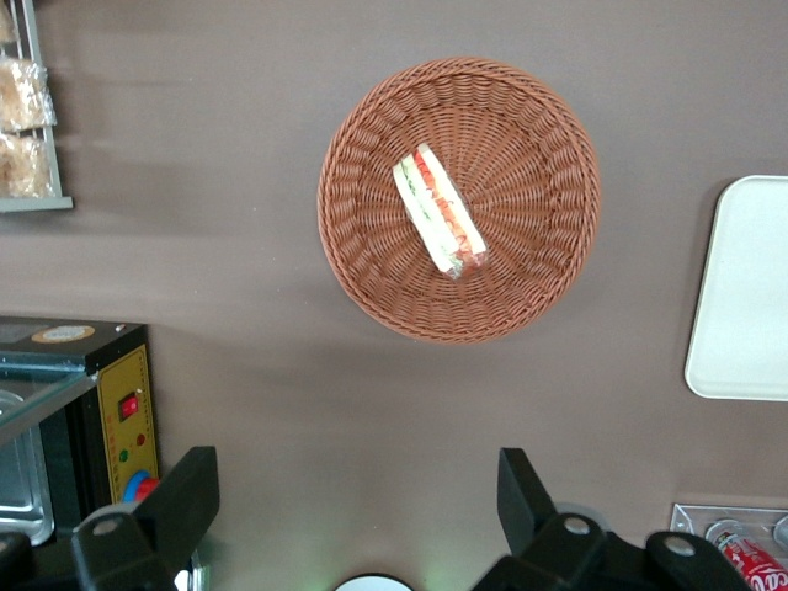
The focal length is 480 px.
Would the hand remain short of the round reddish-brown wicker basket located at (369,148) following a 930 mm forward move along its axis? True or false? Don't guess: give "N/A" if it isn't shown.
false
At which pixel can you see a sandwich, and how far away, in millimeters? Don't guess: give "N/A" if it isn't shown.
(437,213), 456 mm
